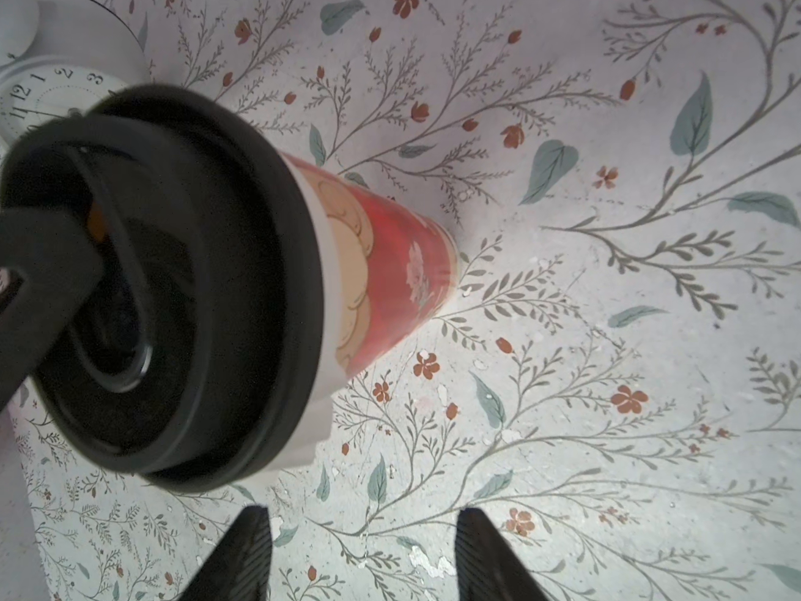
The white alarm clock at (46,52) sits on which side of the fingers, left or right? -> left
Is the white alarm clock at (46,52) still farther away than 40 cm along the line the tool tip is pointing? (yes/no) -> no
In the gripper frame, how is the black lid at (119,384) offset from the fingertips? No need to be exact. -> left by 5 cm; up by 4 cm; forward by 1 cm
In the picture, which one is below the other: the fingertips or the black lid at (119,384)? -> the fingertips
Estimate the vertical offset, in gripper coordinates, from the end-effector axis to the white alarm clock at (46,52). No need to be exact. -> up by 10 cm
